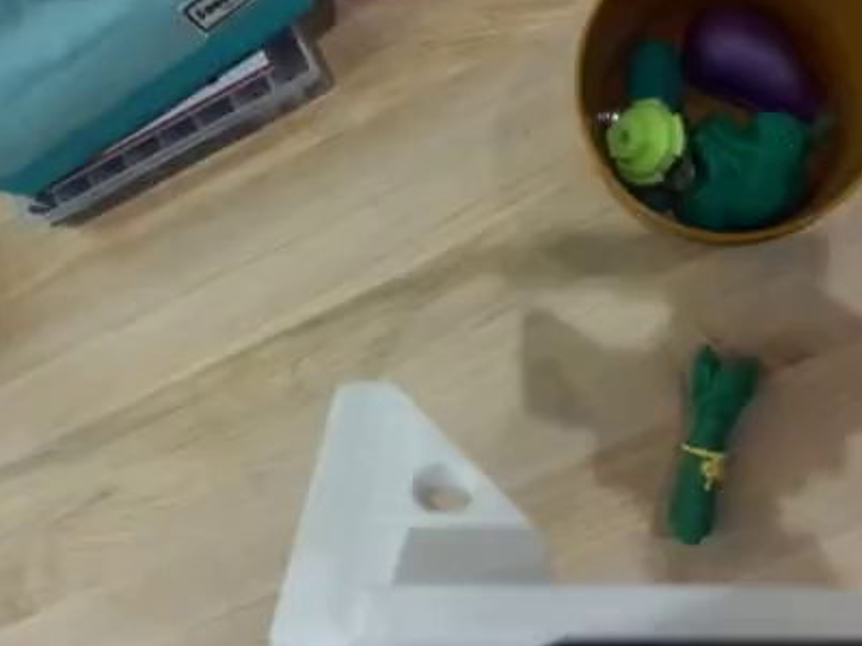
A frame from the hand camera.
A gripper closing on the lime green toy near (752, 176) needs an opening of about 58 mm.
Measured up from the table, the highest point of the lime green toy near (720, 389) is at 19 mm.
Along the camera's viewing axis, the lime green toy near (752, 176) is 403 mm out.
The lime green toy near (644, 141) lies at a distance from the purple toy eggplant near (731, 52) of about 70 mm.
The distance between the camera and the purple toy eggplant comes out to 409 mm.
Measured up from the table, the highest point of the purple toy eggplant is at 53 mm.
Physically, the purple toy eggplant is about 71 mm in length.
